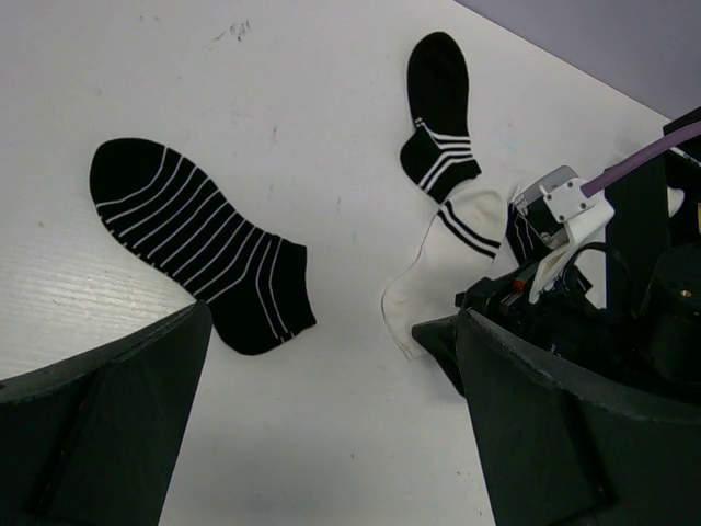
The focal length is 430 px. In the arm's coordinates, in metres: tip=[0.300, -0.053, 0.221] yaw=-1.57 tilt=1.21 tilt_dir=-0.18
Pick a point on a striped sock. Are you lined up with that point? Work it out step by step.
Striped sock: pixel (159, 205)
Where the gripper would land, going straight down: (229, 357)
Error right in the picture ≈ -0.066 m
Error up in the picture ≈ 0.112 m
Picture right, in the arm's axes = (cos(yaw), sin(yaw)) = (cos(-1.57), sin(-1.57)) = (0.001, -1.000)
Picture up, in the arm's axes = (-sin(yaw), cos(yaw)) = (1.000, 0.001)
Move = error right · picture right + error up · picture up = -0.066 · (0.001, -1.000) + 0.112 · (1.000, 0.001) = (0.112, 0.066) m
Goal = tip + move = (0.300, -0.053) + (0.112, 0.066) = (0.412, 0.013) m
Distance to move = √(0.112² + 0.066²) = 0.130 m
Lined up (within 0.02 m)? 0.130 ≥ 0.02, so no
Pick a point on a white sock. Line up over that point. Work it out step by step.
White sock: pixel (463, 238)
Where the gripper would land, going straight down: (229, 357)
Error right in the picture ≈ 0.227 m
Error up in the picture ≈ 0.132 m
Picture right, in the arm's axes = (cos(yaw), sin(yaw)) = (cos(-1.57), sin(-1.57)) = (0.001, -1.000)
Picture up, in the arm's axes = (-sin(yaw), cos(yaw)) = (1.000, 0.001)
Move = error right · picture right + error up · picture up = 0.227 · (0.001, -1.000) + 0.132 · (1.000, 0.001) = (0.132, -0.227) m
Goal = tip + move = (0.300, -0.053) + (0.132, -0.227) = (0.432, -0.280) m
Distance to move = √(0.132² + (-0.227)²) = 0.263 m
Lined up to begin with (within 0.02 m)? 0.263 ≥ 0.02, so no
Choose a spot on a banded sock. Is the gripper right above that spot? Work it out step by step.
Banded sock: pixel (436, 158)
Where the gripper would land, going straight down: (229, 357)
Error right in the picture ≈ 0.192 m
Error up in the picture ≈ 0.214 m
Picture right, in the arm's axes = (cos(yaw), sin(yaw)) = (cos(-1.57), sin(-1.57)) = (0.001, -1.000)
Picture up, in the arm's axes = (-sin(yaw), cos(yaw)) = (1.000, 0.001)
Move = error right · picture right + error up · picture up = 0.192 · (0.001, -1.000) + 0.214 · (1.000, 0.001) = (0.214, -0.192) m
Goal = tip + move = (0.300, -0.053) + (0.214, -0.192) = (0.514, -0.245) m
Distance to move = √(0.214² + (-0.192)²) = 0.288 m
Lined up (within 0.02 m)? 0.288 ≥ 0.02, so no
